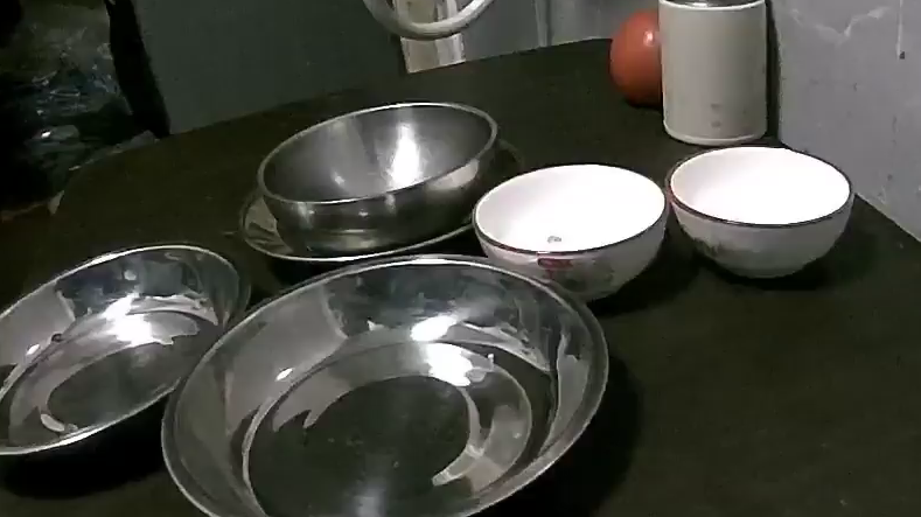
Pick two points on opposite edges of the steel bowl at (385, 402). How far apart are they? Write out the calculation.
Physical size ~ 16.2 cm
Opposite edges: (169, 472), (601, 328)
Size in pixels = sqrt((601 - 169)**2 + (472 - 328)**2) = 455 px
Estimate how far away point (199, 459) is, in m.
0.300
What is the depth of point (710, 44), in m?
0.466
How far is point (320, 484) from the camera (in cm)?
31.1
